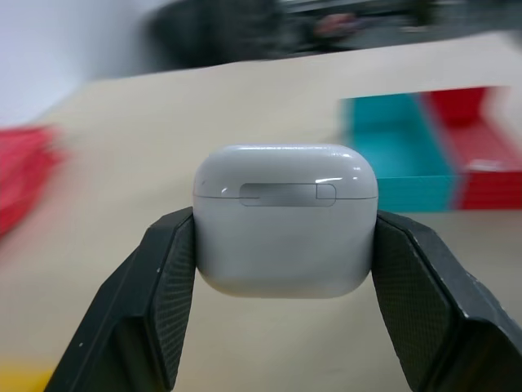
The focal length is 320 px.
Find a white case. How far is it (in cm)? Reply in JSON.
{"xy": [285, 220], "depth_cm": 8.7}
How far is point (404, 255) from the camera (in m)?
0.07
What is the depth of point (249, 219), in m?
0.09
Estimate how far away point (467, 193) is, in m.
0.28
